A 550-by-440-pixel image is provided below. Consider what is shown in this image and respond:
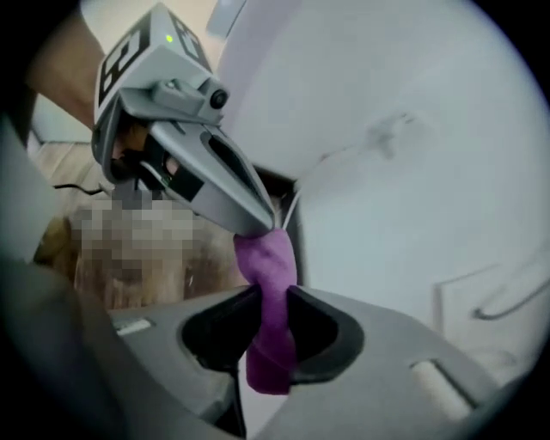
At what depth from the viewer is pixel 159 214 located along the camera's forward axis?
24.7 cm

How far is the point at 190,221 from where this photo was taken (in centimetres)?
28.1

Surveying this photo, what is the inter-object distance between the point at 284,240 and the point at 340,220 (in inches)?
6.81

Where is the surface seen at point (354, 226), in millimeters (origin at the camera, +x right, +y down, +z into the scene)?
(141, 12, 214)

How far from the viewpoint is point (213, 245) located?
290mm

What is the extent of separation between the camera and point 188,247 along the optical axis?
0.854 feet

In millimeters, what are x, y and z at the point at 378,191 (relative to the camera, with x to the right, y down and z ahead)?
(170, -48, 182)

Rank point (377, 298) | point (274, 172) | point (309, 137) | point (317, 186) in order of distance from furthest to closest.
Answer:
point (274, 172)
point (317, 186)
point (309, 137)
point (377, 298)

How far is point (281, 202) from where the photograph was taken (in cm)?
43.9

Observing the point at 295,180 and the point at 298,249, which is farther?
the point at 295,180

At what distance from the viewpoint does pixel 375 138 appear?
18.7cm

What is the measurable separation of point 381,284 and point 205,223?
0.373 meters

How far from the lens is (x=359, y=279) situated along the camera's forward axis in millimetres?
184

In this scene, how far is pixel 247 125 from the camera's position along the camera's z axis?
0.797 ft

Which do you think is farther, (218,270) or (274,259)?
(218,270)

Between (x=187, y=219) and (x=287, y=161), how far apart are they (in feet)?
0.975

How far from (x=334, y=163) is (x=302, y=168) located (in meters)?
0.104

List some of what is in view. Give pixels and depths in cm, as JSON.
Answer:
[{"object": "purple cloth", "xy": [268, 276], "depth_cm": 10.4}]
